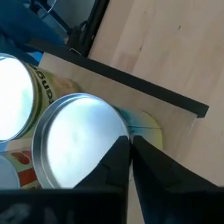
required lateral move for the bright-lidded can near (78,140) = left
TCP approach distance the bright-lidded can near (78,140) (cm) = 2.0
